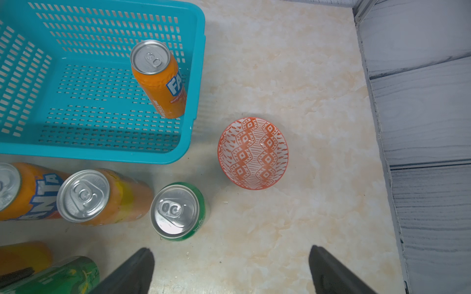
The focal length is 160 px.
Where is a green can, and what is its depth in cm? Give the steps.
Position in the image: (179, 207)
Edge pixels: (159, 191), (197, 231)
Size in pixels = √((197 - 159)² + (231 - 191)²) = 55 px
True size ≈ 6.0 cm
Distance = focal length · true size / size in pixels = 160 · 6.0 / 55 = 17.5 cm
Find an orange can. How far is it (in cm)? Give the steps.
Position in the image: (156, 71)
Edge pixels: (143, 90), (178, 67)
Size in pixels = √((178 - 143)² + (90 - 67)²) = 42 px
True size ≈ 6.0 cm
Distance = focal length · true size / size in pixels = 160 · 6.0 / 42 = 22.9 cm
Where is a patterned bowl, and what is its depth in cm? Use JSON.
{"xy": [252, 147], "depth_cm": 31.1}
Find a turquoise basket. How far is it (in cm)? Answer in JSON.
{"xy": [77, 109], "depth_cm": 32.2}
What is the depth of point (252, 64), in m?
0.377
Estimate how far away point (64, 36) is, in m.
0.317
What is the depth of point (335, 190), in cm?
31.4
